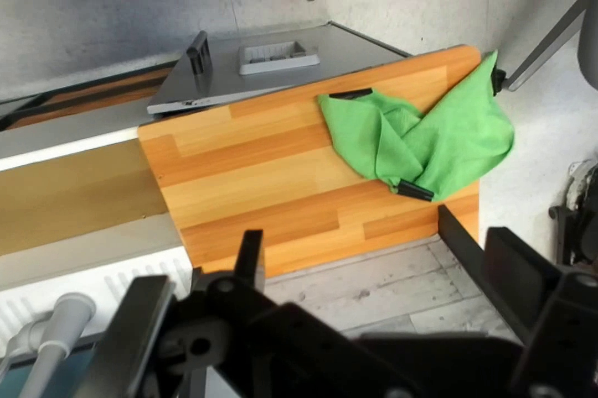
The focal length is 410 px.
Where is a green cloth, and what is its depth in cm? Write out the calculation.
Position in the image: (438, 150)
Opposite edges: (342, 157), (506, 117)
Apparent size = sqrt((506 - 342)^2 + (157 - 117)^2) = 169 px
Actual size: about 22.0 cm
Depth = focal length * actual size / apparent size = 410 * 22.0 / 169 = 53.4 cm
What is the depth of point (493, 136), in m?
0.515
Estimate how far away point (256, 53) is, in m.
0.671
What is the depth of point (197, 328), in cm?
11.0
